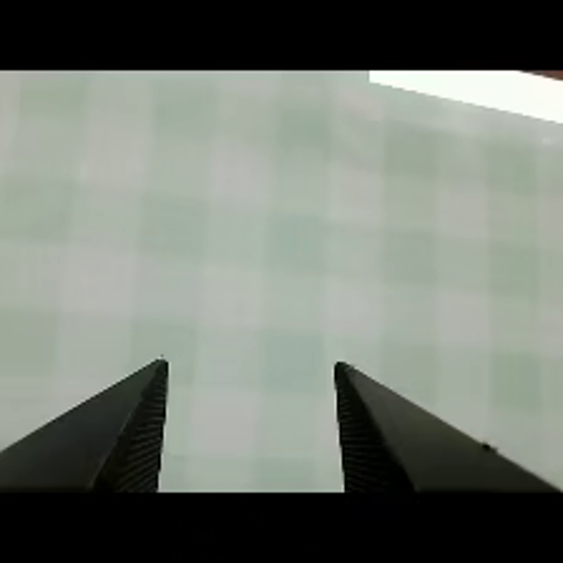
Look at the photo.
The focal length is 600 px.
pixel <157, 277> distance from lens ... 356 mm.
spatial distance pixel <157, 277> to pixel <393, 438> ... 282 mm.
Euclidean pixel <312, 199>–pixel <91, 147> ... 140 mm.
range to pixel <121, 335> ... 346 mm.
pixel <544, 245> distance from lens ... 425 mm.
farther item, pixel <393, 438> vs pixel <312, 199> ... Pixel <312, 199>.
